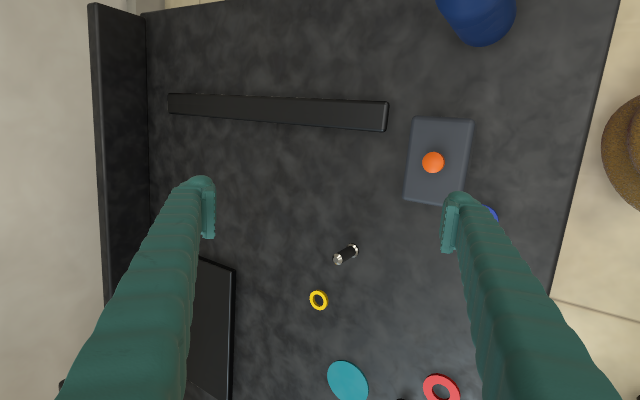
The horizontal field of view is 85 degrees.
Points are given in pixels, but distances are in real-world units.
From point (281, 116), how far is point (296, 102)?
0.140ft

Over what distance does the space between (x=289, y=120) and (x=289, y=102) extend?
0.033 metres

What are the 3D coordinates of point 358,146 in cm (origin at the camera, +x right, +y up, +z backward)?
(6.7, 9.3, -60.3)

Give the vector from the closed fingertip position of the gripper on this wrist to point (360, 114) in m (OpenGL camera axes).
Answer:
(0.060, 0.151, -0.275)

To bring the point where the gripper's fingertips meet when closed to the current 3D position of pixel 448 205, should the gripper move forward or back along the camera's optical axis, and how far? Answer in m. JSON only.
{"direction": "back", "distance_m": 0.044}

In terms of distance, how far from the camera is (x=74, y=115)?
1857mm

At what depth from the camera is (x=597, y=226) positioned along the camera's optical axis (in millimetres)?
1142

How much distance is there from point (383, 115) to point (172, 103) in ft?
1.742

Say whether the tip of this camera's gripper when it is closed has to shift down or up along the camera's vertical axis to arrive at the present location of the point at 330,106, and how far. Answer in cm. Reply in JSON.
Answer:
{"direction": "up", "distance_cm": 17.1}

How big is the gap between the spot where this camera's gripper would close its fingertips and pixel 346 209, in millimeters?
332

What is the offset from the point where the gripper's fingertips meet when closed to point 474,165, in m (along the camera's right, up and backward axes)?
(0.220, 0.059, -0.207)

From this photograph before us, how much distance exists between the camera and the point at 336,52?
1.967 feet

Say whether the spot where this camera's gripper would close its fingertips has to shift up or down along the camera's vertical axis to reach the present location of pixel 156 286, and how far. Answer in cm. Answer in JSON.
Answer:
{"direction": "down", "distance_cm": 2.0}

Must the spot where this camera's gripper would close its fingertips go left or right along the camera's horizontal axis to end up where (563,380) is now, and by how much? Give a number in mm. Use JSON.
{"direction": "right", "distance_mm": 48}

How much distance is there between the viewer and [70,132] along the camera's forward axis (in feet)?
6.087

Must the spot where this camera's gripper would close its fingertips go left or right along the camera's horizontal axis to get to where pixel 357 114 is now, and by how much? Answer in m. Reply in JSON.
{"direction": "right", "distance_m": 0.055}

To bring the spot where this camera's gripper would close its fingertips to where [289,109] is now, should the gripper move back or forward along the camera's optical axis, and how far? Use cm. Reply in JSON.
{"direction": "forward", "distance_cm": 34.7}

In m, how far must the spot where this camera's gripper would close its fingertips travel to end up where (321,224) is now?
0.365

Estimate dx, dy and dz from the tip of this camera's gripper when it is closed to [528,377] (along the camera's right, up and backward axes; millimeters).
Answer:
(41, -33, 222)

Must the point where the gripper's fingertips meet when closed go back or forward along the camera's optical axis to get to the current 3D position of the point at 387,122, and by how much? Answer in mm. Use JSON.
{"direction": "forward", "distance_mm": 259}
